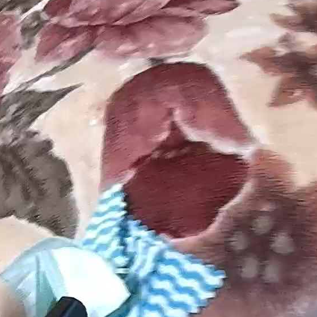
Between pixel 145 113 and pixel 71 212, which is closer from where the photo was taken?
pixel 71 212

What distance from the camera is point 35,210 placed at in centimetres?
37.8

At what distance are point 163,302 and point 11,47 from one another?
624mm

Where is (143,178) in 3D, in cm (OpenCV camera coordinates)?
(-1.6, 2.0, 36.5)

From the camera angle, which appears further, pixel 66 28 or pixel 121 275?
pixel 66 28

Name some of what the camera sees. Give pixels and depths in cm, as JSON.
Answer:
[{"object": "cloth", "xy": [164, 295], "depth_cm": 26.5}]

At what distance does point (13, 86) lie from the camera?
54.9 cm

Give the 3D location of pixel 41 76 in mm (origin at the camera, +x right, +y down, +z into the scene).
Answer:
(-192, -135, 536)

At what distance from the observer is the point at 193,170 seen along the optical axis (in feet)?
1.151

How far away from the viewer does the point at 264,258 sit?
268mm

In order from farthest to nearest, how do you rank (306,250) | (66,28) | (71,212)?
1. (66,28)
2. (71,212)
3. (306,250)

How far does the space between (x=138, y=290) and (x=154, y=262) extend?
27 mm

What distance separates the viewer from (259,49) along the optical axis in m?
0.442

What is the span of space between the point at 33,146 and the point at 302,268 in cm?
35.5

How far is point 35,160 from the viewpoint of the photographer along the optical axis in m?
0.429

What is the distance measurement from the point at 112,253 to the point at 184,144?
0.148 metres

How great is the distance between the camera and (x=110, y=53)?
52.4 centimetres

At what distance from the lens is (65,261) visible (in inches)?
10.25
